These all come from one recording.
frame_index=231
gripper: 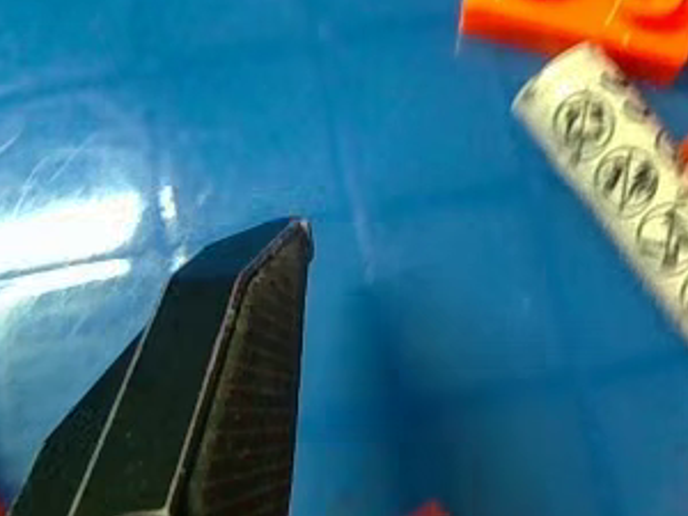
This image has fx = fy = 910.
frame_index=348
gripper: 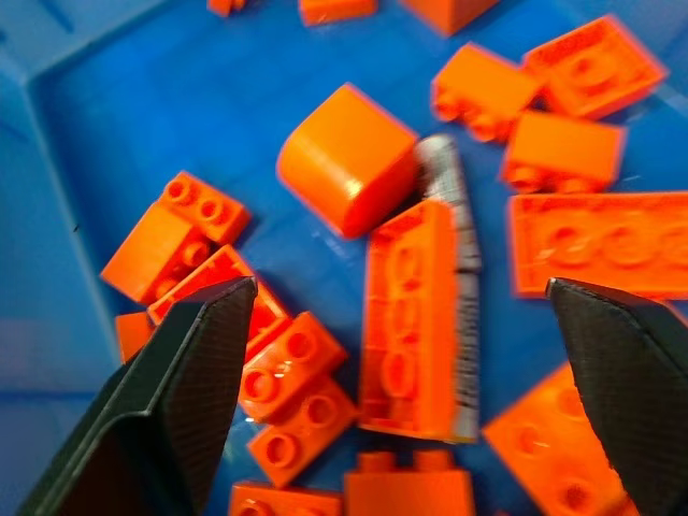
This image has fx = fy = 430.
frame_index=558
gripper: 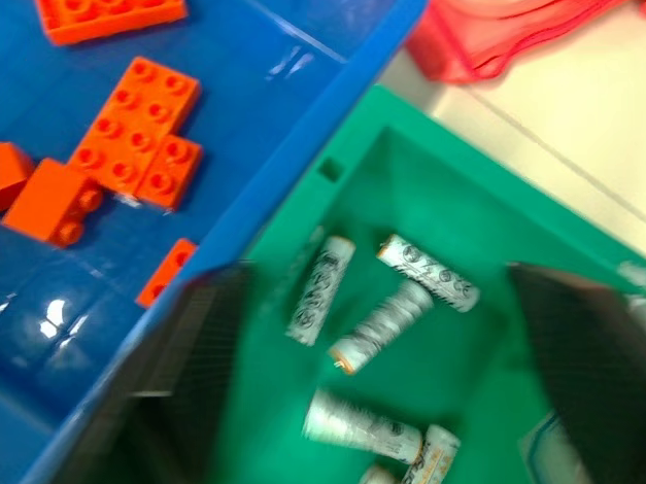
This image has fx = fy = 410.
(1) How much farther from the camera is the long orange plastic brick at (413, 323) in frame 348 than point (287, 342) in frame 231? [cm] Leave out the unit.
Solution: 2.8
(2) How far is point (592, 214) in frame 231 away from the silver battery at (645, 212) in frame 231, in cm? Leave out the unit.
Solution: 1.0
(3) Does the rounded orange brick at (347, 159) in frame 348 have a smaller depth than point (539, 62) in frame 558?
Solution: yes
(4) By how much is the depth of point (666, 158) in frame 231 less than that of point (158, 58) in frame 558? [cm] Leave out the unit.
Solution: 7.8
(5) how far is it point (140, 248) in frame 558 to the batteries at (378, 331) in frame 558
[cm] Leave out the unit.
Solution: 10.8
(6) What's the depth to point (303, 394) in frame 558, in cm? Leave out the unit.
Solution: 17.5
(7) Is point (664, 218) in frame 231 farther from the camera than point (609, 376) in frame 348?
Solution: yes
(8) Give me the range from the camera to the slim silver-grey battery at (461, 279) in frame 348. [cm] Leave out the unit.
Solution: 12.5
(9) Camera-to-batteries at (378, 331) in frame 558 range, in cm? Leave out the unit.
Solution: 17.6
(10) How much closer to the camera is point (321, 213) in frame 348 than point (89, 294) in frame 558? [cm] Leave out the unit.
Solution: 2.6
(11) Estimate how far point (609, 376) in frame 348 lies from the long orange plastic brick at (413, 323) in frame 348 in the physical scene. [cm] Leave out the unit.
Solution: 5.0
